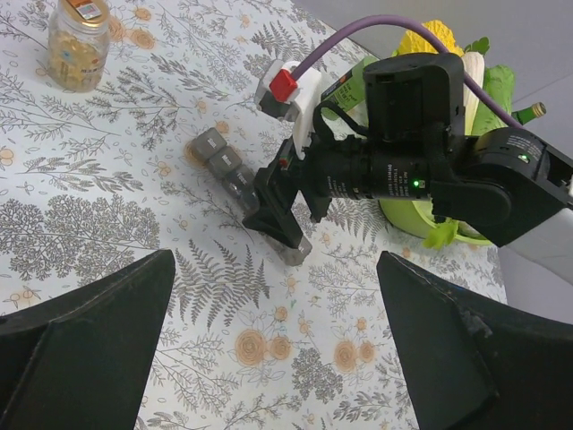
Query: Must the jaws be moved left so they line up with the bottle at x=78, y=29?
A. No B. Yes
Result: B
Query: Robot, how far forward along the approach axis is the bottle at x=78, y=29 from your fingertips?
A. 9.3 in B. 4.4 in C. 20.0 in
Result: A
